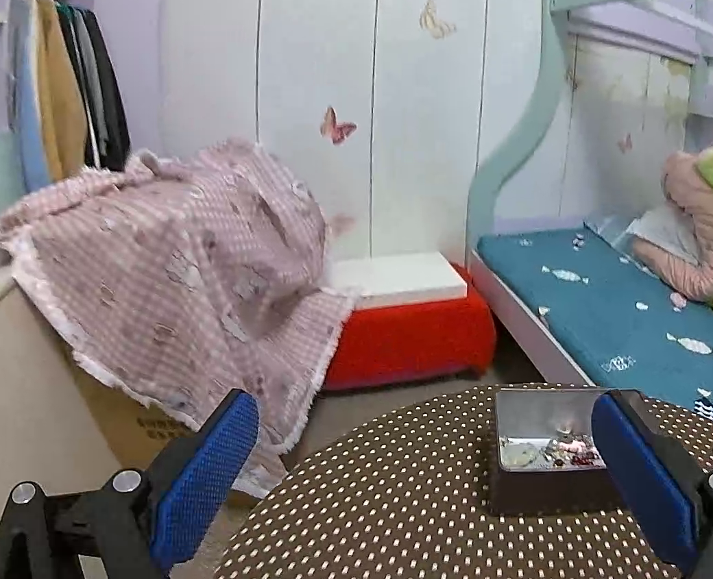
Which object lies further away from the lens, the point at (x=256, y=90) or the point at (x=74, y=404)?
the point at (x=256, y=90)
Looking at this photo, is the point at (x=334, y=554) farther from the camera than the point at (x=672, y=229)? Write 1 for yes and 0 for no.
0
From this vantage point, how far off is the point at (x=322, y=399)?
about 145.7cm
What's the depth to the point at (x=498, y=349)?
about 157.4cm
